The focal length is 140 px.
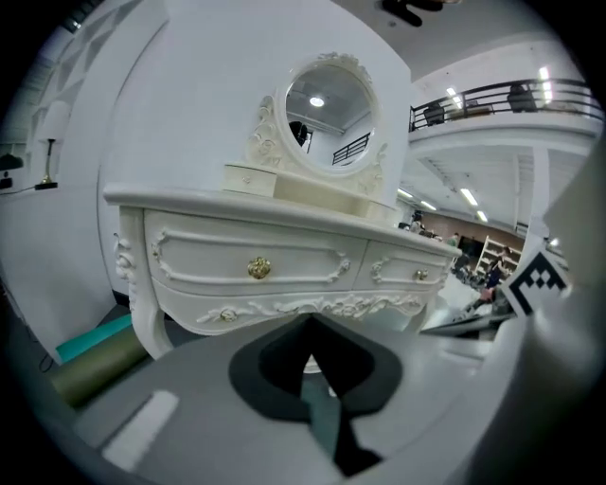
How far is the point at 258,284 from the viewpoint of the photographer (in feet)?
0.70

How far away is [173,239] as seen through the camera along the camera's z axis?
0.15 m

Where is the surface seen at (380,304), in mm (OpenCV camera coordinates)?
(189, 163, 328)

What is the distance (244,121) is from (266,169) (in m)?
0.27

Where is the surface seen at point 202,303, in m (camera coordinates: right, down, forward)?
(-0.165, 0.098, 0.185)

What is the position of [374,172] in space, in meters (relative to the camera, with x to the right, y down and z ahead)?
(0.328, -0.335, 0.618)

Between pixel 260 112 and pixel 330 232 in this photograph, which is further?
pixel 260 112

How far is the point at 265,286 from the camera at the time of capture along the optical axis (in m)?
0.22

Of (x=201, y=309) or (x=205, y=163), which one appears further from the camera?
(x=205, y=163)

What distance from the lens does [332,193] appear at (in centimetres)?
53.9

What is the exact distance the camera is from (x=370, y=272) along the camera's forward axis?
0.962ft

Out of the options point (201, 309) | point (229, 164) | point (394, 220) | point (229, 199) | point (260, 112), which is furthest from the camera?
point (394, 220)

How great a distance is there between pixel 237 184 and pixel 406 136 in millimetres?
938

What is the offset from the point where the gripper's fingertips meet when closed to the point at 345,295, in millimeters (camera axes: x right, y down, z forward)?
(74, 62, 179)

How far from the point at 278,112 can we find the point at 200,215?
1.816 feet

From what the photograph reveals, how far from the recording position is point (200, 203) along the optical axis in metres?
0.14

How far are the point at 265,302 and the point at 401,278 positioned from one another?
33.1 centimetres

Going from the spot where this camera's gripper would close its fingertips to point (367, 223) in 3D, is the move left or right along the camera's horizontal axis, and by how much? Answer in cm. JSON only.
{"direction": "right", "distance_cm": 9.6}

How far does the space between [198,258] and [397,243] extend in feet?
1.19

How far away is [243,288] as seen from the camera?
0.20m

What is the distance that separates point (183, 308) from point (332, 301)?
27.8cm

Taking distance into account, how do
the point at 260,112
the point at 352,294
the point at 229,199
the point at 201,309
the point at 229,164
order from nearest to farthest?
1. the point at 229,199
2. the point at 201,309
3. the point at 352,294
4. the point at 229,164
5. the point at 260,112

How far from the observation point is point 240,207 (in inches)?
6.16

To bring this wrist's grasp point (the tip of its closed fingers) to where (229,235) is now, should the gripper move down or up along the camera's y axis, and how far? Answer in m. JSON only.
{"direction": "up", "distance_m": 0.061}

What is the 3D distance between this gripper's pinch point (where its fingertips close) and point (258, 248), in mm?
122

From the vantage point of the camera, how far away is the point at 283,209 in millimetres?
176
